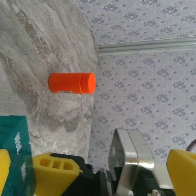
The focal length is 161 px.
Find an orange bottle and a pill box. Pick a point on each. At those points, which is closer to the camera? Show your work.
Orange bottle: pixel (71, 83), depth ≈ 38.0 cm
Pill box: pixel (6, 137), depth ≈ 10.0 cm
Comparison: 10.0 < 38.0
Closer to the camera: pill box
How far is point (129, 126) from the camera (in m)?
0.722
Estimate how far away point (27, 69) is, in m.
0.338
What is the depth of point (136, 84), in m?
0.750
